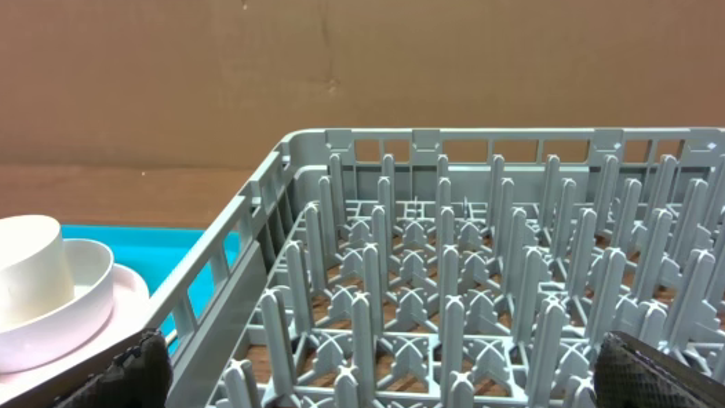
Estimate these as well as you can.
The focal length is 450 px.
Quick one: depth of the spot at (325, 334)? I'd estimate 0.333m.
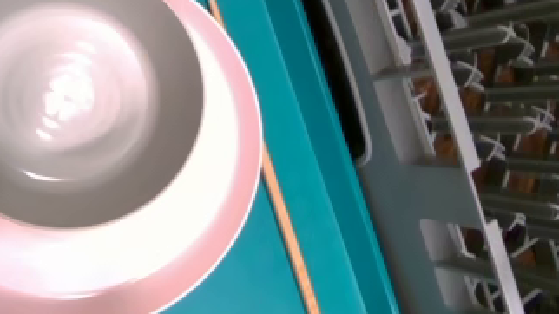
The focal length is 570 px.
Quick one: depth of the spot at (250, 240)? I'd estimate 0.340m.
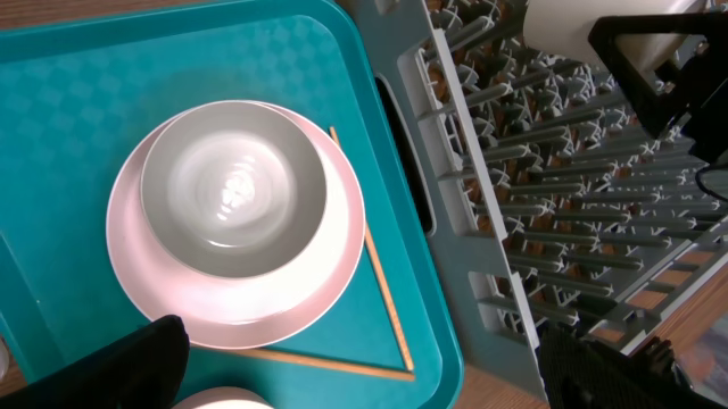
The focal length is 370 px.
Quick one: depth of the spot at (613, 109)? I'd estimate 0.441m.
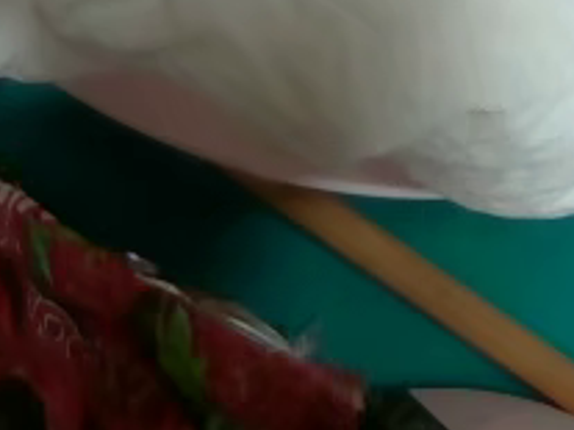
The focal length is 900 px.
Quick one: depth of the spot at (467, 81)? I'd estimate 0.091m.
